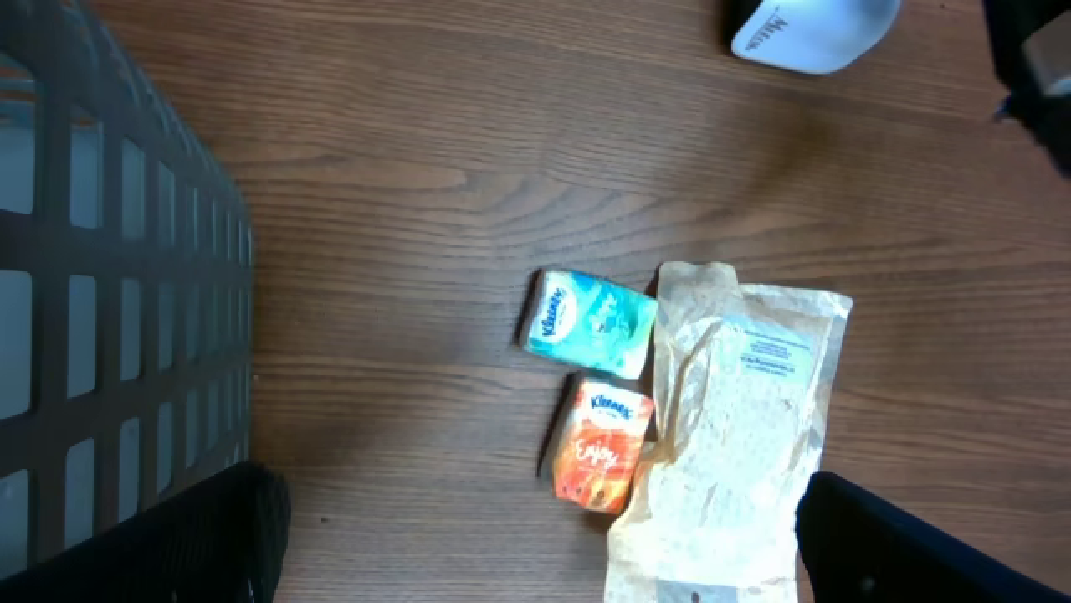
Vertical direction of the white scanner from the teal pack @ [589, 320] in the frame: up
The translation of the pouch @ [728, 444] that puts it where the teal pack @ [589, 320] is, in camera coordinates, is 9 cm to the left, 8 cm up and 1 cm back.
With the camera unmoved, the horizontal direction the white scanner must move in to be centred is left.
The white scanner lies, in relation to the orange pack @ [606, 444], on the right side of it in the image.
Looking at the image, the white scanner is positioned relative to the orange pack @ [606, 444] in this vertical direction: up.
